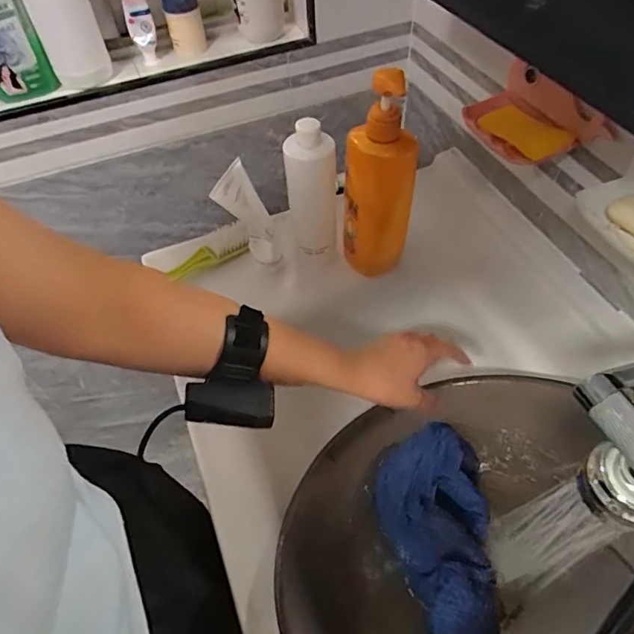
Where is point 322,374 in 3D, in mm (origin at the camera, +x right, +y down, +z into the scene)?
(5, 49, 437)

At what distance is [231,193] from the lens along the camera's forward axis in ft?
1.899

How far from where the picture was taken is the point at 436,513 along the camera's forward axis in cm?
50.4

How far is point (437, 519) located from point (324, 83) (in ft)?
2.261

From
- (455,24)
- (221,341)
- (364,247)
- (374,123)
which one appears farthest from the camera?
(455,24)

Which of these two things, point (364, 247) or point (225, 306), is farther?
point (364, 247)

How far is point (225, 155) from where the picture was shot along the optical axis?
83.2cm

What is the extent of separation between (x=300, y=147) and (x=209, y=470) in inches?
14.32

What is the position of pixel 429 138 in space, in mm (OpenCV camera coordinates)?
(212, -337, 910)

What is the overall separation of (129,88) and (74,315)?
0.498 m

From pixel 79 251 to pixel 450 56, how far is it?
0.688 metres

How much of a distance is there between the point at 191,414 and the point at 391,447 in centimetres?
26.7

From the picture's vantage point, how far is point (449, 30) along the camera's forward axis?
73.3 cm

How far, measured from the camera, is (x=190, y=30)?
2.282 ft

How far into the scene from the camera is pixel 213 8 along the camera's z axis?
0.784m

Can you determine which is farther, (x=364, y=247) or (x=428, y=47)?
(x=428, y=47)

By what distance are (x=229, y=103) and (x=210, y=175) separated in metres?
0.128

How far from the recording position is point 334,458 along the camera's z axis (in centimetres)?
54.5

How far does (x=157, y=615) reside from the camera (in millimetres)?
336

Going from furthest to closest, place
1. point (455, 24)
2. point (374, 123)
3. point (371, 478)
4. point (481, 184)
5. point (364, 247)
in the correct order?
point (481, 184) → point (455, 24) → point (364, 247) → point (371, 478) → point (374, 123)

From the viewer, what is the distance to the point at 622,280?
22.36 inches

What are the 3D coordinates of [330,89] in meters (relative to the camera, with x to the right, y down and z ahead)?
(0.024, -0.399, 0.841)

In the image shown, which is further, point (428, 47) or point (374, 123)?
point (428, 47)
